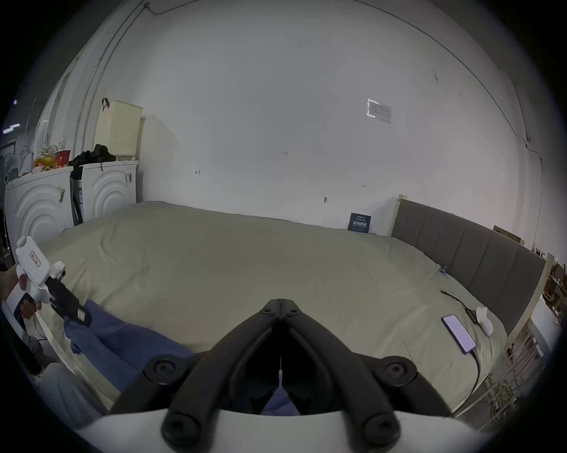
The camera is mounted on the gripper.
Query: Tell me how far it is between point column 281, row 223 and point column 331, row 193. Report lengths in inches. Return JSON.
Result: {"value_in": 16.9}
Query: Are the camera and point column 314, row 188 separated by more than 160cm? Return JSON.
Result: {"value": false}
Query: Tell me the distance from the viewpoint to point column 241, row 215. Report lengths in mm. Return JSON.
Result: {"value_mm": 1101}
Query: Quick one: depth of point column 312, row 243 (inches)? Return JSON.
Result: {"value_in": 31.2}
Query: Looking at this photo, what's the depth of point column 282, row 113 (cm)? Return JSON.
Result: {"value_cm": 100.8}
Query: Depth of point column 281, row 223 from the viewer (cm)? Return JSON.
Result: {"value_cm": 107.4}
